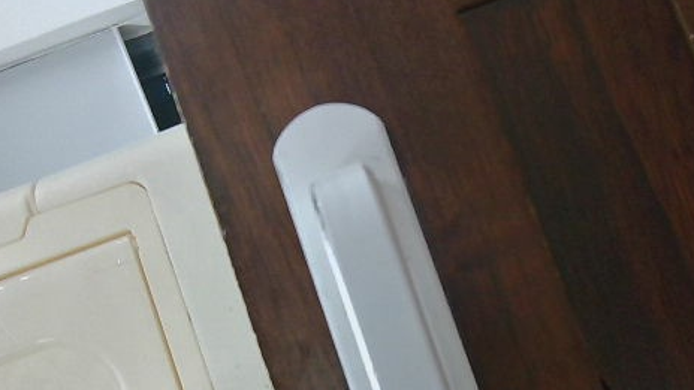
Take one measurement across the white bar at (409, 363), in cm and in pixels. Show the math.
True size ≈ 2.7 cm
Opposite edges: (348, 384), (462, 347)
Apparent size = sqrt((462 - 348)^2 + (384 - 347)^2) = 120 px
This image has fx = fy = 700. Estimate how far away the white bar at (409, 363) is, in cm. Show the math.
Depth = focal length * true size / apparent size = 700 * 2.7 / 120 = 15.8 cm
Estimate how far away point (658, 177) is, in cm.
26.4
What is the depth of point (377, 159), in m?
0.16
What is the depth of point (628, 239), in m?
0.26
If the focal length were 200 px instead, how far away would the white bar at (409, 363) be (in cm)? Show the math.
Depth = focal length * true size / apparent size = 200 * 2.7 / 120 = 4.5 cm
